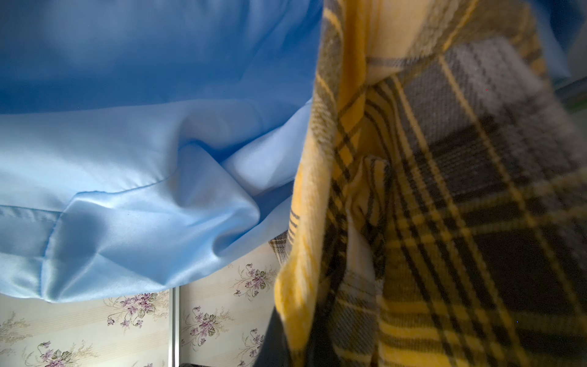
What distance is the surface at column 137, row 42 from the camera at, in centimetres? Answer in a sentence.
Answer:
The surface at column 137, row 42 lies at roughly 13.2 cm from the camera.
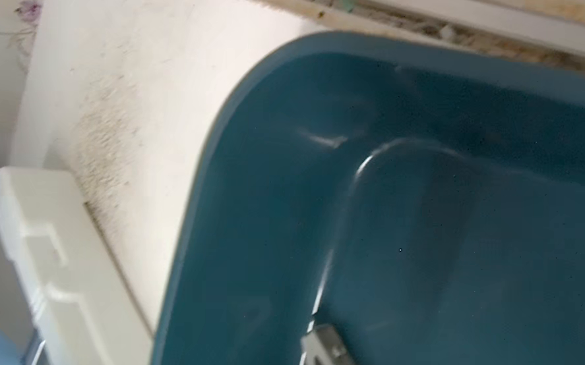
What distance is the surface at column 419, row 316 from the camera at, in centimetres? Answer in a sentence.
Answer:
The surface at column 419, row 316 lies at roughly 15.5 cm from the camera.
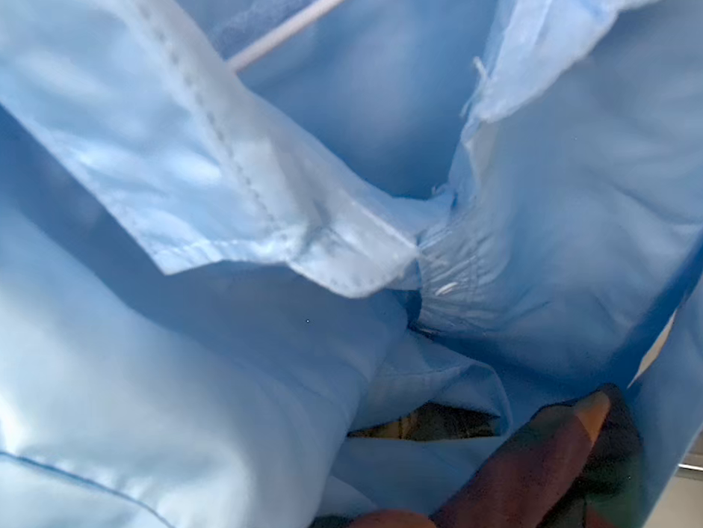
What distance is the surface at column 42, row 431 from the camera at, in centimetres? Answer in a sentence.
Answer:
The surface at column 42, row 431 lies at roughly 10.4 cm from the camera.
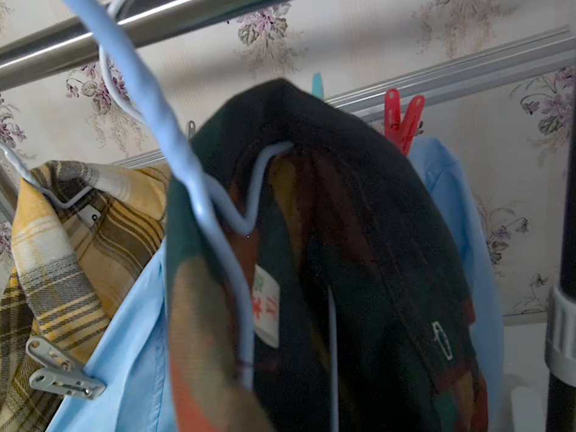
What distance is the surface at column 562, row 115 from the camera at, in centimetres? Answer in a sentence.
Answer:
The surface at column 562, row 115 lies at roughly 55.0 cm from the camera.
